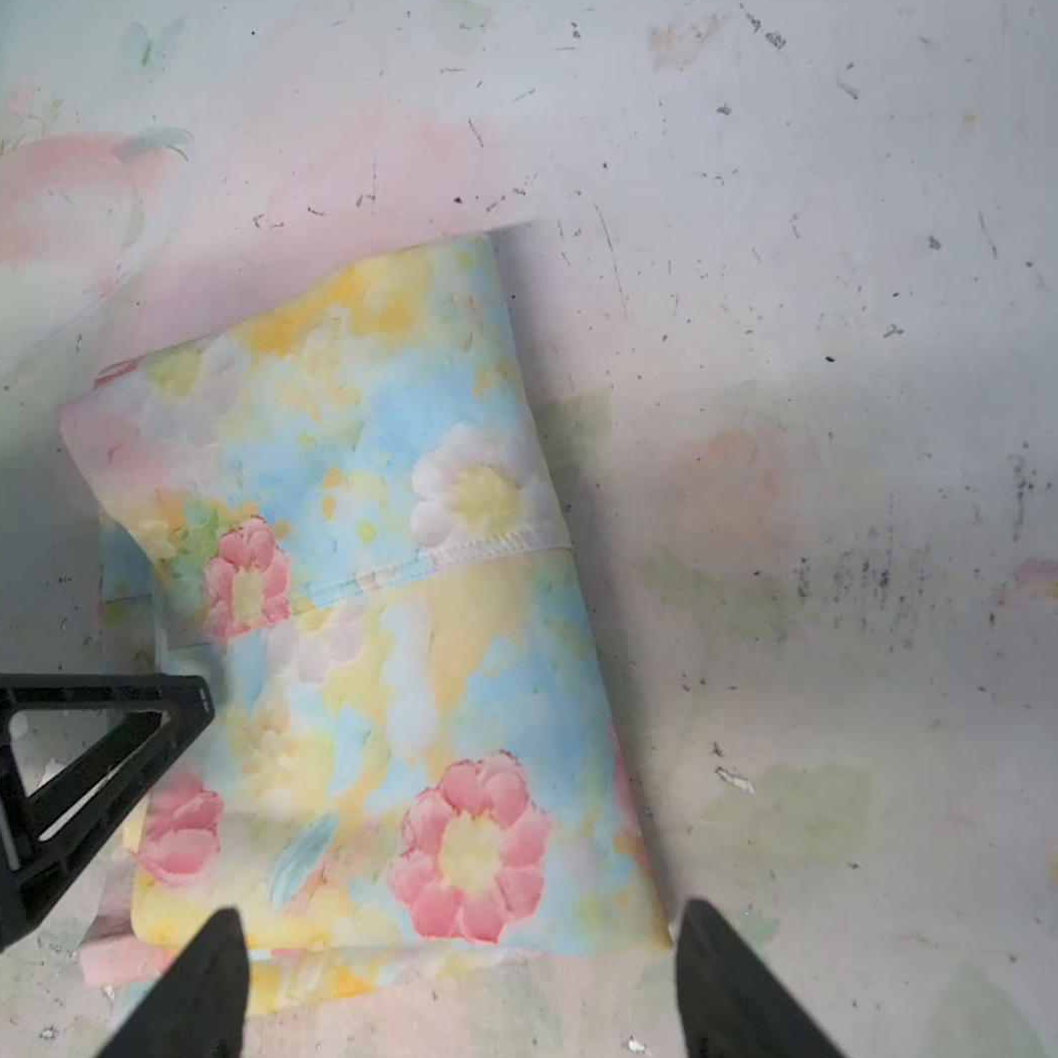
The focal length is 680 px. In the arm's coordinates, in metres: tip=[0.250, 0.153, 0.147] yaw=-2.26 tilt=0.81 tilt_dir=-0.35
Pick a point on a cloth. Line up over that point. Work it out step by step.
Cloth: pixel (398, 806)
Going straight down, the gripper lands at: (571, 846)
Error right in the picture ≈ -0.053 m
Error up in the picture ≈ 0.009 m
Picture right, in the arm's axes = (cos(yaw), sin(yaw)) = (cos(-2.26), sin(-2.26)) = (-0.636, -0.772)
Picture up, in the arm's axes = (-sin(yaw), cos(yaw)) = (0.772, -0.636)
Move = error right * picture right + error up * picture up = -0.053 * (-0.636, -0.772) + 0.009 * (0.772, -0.636) = (0.041, 0.035) m
Goal = tip + move = (0.250, 0.153) + (0.041, 0.035) = (0.291, 0.188) m
Distance to move = sqrt(0.041^2 + 0.035^2) = 0.054 m
Lined up already (within 0.02 m)? 0.054 >= 0.02, so no
